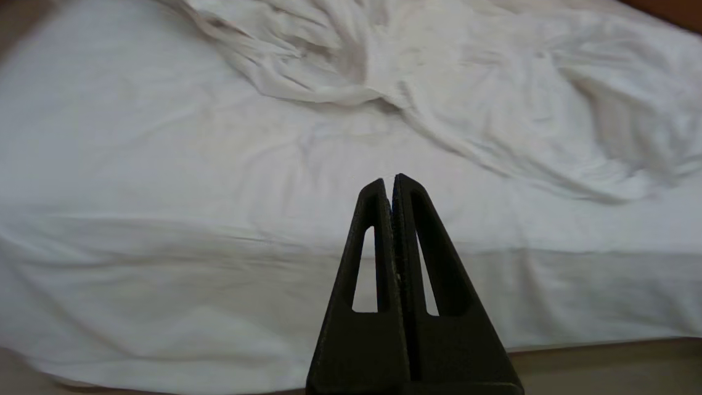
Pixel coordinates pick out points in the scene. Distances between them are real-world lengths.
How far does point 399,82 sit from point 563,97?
28.5 cm

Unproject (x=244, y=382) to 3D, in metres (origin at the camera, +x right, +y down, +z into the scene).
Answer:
(-0.137, 0.239, 0.512)

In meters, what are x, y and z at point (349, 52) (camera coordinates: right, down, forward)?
(-0.003, -0.217, 0.607)

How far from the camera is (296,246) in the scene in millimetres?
444

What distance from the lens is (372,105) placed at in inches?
25.04

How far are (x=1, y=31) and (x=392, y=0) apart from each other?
1835 mm

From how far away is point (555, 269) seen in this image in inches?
21.84

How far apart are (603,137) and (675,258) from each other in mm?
212

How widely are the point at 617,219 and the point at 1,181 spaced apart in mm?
752

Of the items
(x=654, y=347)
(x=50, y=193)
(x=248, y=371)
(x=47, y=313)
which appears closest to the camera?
(x=50, y=193)

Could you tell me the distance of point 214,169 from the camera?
1.472 feet

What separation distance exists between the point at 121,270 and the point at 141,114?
18.6 centimetres

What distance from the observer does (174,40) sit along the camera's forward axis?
2.113ft

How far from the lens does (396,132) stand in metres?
0.596

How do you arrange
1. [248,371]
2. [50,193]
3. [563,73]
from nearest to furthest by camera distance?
1. [50,193]
2. [248,371]
3. [563,73]

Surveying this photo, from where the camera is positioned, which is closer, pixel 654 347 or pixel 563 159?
pixel 563 159

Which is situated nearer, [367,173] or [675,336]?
[367,173]

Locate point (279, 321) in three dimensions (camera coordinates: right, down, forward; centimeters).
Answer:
(-9.1, 15.8, 50.8)

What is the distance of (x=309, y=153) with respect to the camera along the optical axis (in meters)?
0.510

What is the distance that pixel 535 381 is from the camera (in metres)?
0.978

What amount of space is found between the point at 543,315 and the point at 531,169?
8.85 inches

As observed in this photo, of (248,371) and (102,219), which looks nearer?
(102,219)

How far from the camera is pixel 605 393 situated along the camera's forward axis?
1002mm
